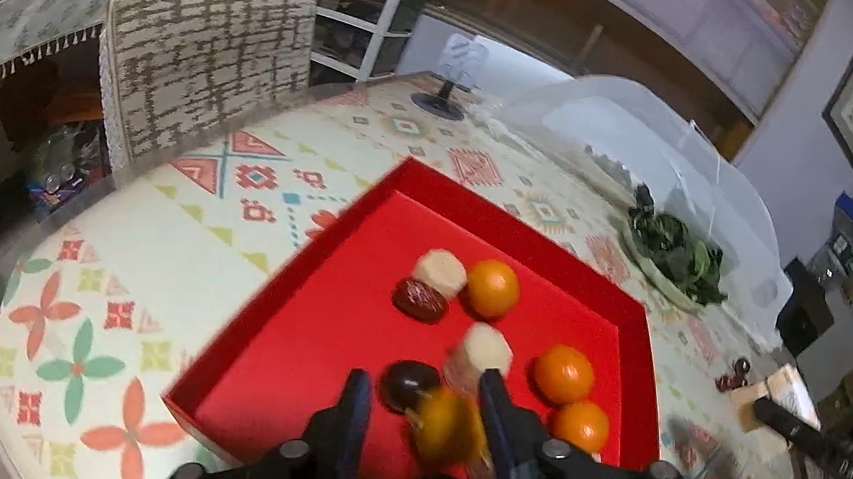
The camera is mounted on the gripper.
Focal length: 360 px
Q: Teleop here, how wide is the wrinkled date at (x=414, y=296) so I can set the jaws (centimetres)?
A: My estimate is 2cm.
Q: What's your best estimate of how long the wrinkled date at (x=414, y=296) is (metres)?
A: Maybe 0.03m.
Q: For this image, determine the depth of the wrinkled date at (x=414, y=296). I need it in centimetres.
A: Roughly 20cm from the viewpoint.
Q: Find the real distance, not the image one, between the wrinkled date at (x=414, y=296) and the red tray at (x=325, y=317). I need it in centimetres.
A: approx 5cm
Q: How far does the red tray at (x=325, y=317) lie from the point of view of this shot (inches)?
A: It's 7in away.
